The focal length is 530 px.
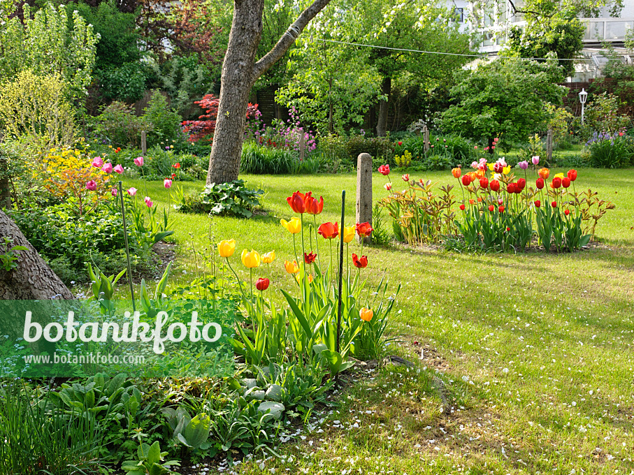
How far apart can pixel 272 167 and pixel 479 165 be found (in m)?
7.99

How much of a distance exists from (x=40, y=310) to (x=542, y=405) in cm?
284

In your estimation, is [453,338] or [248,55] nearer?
[453,338]

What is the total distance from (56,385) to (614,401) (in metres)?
3.11

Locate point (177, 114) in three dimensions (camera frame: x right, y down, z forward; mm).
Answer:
(-4109, -3626, 15582)

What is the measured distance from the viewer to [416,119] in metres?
21.2

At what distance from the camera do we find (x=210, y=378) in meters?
2.74

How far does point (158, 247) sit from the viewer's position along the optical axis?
6.05 meters

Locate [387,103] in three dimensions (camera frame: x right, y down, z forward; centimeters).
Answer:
(260, -493, 1959)

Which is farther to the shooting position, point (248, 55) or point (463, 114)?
point (463, 114)

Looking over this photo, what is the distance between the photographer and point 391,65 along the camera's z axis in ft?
61.7

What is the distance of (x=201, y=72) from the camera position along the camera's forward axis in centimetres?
1753

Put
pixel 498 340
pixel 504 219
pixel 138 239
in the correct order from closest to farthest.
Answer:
pixel 498 340 < pixel 138 239 < pixel 504 219

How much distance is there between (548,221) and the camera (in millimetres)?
6156

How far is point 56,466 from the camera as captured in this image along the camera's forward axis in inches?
85.1

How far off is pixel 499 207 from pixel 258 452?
448 centimetres

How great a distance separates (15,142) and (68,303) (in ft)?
14.1

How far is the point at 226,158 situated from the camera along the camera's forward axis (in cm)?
800

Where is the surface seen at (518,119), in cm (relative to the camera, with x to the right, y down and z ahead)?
(578, -340, 1530)

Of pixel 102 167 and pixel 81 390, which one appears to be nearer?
pixel 81 390

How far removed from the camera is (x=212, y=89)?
1777 centimetres

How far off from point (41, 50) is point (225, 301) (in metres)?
11.5

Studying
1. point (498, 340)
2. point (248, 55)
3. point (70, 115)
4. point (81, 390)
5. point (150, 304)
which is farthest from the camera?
point (70, 115)
